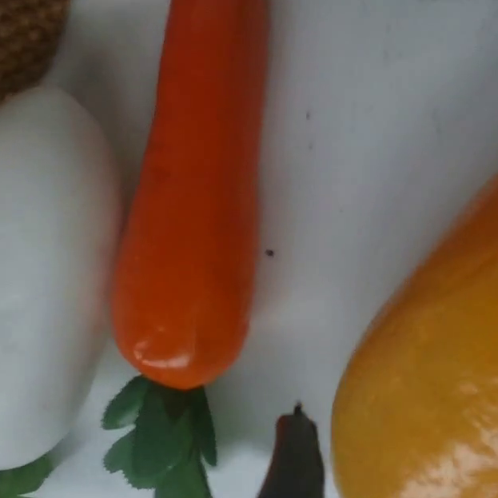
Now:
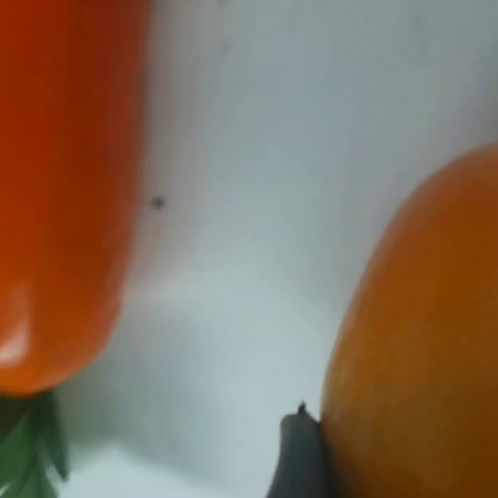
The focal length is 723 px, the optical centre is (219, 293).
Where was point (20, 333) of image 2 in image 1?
[187, 343]
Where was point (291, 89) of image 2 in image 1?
[354, 166]
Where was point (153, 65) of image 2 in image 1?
[258, 161]
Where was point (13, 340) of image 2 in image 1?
[183, 349]
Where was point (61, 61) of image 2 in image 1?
[206, 163]
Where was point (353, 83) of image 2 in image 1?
[396, 157]
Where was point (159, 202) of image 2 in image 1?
[271, 253]
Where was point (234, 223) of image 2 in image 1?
[323, 262]
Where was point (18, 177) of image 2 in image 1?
[183, 238]
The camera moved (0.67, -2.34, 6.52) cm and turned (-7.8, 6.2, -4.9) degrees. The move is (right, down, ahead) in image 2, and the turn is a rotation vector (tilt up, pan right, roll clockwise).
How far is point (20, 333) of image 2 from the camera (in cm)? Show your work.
Same point in image 1: (187, 343)
Lens distortion: small
Corrected for the turn = (187, 343) rotated by (7.8, -6.2, 4.9) degrees = (108, 238)
Parallax in y = 238 − 333 = -95 px
Pixels from centre = 238 − 293 = -55 px
Depth = (focal length × move down − pixels from centre × move ahead) / parallax = (723 × (-2.34) − (-55) × 6.52) / (-95) = (-1691.82 − (-358.6)) / (-95) = -1333.22 / (-95) = 14.0 cm
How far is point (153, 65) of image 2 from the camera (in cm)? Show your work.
Same point in image 1: (258, 161)
Lens distortion: small
Corrected for the turn = (258, 161) rotated by (7.8, -6.2, 4.9) degrees = (195, 57)
Parallax in x = 195 − 153 = 42 px
Pixels from centre = 195 − 219 = -24 px
Depth = (focal length × move right − pixels from centre × move ahead) / parallax = (723 × 0.67 − (-24) × 6.52) / 42 = (484.41 − (-156.48)) / 42 = 640.89 / 42 = 15.3 cm
